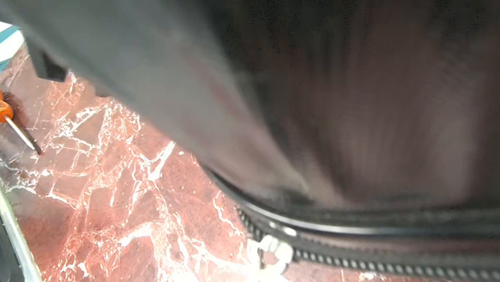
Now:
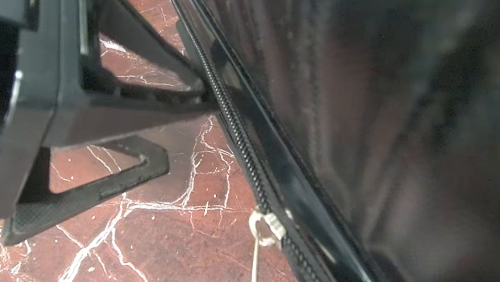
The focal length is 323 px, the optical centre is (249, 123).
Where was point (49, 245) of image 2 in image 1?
[153, 127]
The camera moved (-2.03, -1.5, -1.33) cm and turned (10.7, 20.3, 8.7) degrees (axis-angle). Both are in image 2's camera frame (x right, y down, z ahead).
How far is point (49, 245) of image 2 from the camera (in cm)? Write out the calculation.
Match in image 1: (153, 127)
Lens distortion: small, but non-square pixels can throw off triangulation
Depth by eye ~ 25.1 cm
